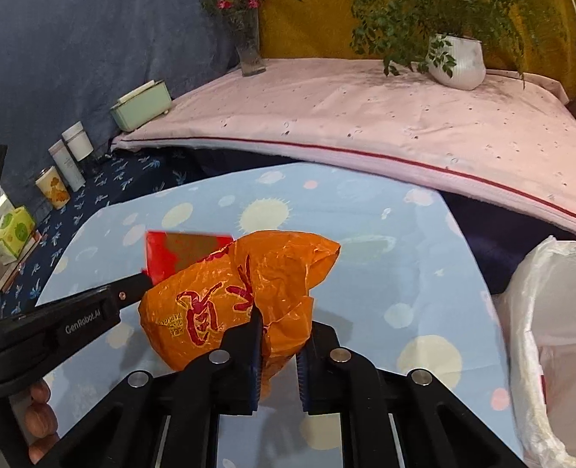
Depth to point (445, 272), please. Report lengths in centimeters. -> about 21.4 cm
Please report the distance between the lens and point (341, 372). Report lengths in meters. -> about 0.070 m
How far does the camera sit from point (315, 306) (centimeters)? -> about 22.3 cm
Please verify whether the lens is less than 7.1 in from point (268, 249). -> yes
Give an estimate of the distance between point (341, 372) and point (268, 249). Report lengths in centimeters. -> about 6.4 cm
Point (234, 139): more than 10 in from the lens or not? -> yes
